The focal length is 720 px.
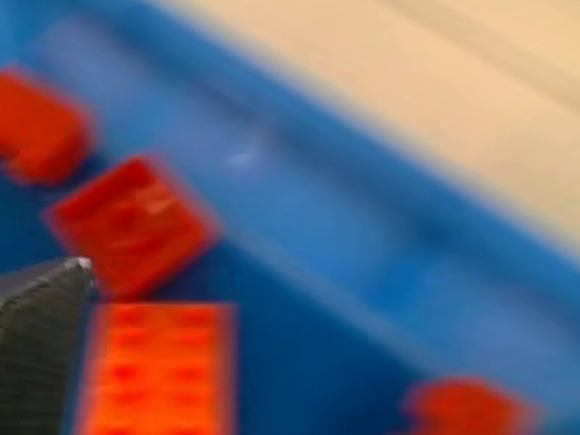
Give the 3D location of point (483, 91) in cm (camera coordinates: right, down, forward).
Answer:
(5.7, -3.7, 21.7)

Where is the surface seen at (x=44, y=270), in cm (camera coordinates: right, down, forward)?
(-3.0, 0.7, 8.7)

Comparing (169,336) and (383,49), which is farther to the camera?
(383,49)

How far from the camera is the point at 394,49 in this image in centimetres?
22.2

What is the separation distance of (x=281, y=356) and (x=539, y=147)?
9.6 centimetres

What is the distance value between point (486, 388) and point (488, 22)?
12.6 centimetres

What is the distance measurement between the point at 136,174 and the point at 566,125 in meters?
0.125

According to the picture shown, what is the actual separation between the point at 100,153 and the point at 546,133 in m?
0.128

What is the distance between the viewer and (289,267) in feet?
0.608

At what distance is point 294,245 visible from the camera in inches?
7.41

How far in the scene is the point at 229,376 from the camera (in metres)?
0.171

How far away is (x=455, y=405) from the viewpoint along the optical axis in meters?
0.161

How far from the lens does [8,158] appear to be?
0.629 feet

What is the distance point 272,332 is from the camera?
177 mm

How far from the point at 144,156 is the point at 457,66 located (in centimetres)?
10.0

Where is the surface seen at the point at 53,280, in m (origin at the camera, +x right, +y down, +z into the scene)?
(-0.029, 0.008, 0.086)

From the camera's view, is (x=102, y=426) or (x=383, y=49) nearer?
(x=102, y=426)

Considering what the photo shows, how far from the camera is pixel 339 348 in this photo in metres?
0.175

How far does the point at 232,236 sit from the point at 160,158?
0.031 m

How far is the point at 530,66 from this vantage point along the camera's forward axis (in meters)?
0.227
